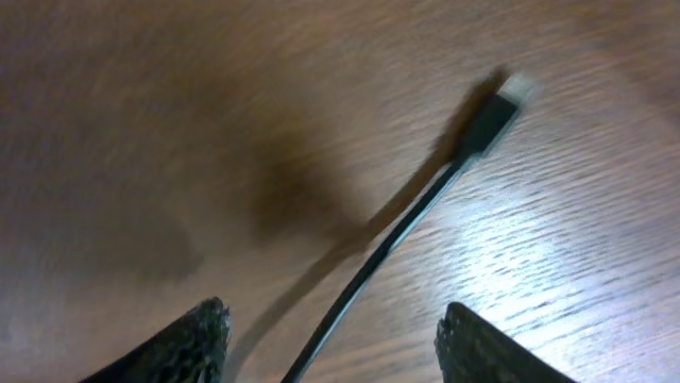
### In end-effector terms, how much left/right and up/down until the tool tip points at the charger near column 407, row 219?
Right by 2.3 cm, up by 1.6 cm

### Does the TCP fall short of the charger near column 407, row 219 after 1.2 cm along its heading? True or false?
True

